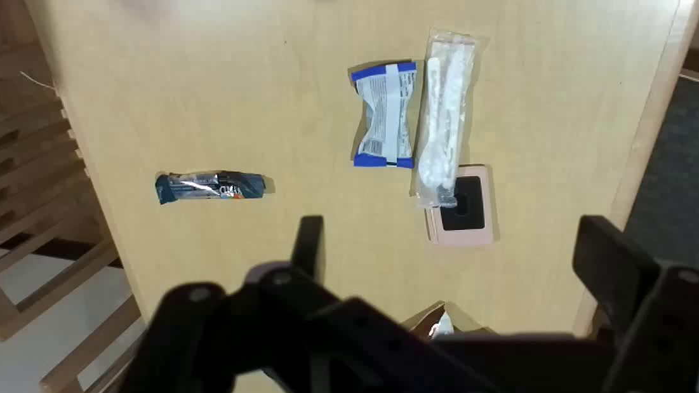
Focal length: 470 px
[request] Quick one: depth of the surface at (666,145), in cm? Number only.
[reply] 76
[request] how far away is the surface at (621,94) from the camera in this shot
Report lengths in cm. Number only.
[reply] 46
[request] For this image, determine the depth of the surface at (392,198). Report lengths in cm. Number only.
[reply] 60
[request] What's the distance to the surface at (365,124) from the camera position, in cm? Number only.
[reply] 55
